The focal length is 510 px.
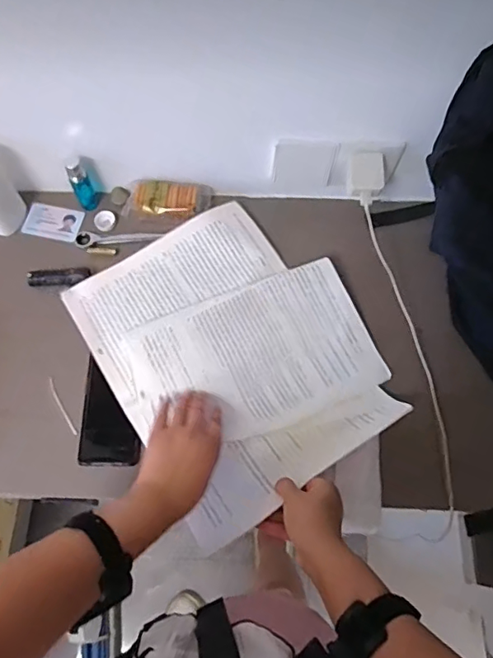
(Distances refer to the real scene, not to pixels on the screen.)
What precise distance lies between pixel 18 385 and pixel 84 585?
33.7 cm

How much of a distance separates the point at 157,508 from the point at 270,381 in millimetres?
232

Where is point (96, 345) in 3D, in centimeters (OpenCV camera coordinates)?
(-20.3, 2.2, 69.4)

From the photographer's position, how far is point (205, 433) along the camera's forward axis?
1.910 ft

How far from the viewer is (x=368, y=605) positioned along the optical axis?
0.444 meters

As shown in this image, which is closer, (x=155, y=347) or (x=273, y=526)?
(x=273, y=526)

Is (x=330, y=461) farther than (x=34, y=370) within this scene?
No

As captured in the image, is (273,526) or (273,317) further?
(273,317)

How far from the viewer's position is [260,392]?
67.9 centimetres

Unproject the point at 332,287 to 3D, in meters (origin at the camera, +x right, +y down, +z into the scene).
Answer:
(0.119, -0.057, 0.716)

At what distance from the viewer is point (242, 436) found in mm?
658

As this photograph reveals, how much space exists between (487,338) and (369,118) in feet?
1.505

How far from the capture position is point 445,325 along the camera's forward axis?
2.302 feet

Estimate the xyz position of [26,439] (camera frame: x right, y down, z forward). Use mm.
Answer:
(-292, 147, 681)

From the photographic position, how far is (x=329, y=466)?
62.5 cm

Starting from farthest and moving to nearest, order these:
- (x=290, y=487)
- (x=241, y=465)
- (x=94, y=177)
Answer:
(x=94, y=177) > (x=241, y=465) > (x=290, y=487)

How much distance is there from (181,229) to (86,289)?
162 mm

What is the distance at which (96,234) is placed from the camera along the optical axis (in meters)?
0.767

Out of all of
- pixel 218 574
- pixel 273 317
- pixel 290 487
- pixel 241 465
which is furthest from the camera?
pixel 218 574

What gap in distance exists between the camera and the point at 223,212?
75.7 centimetres

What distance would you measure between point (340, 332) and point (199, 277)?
215 mm

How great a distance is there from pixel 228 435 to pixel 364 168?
39.5 centimetres

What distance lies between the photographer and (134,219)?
0.767m
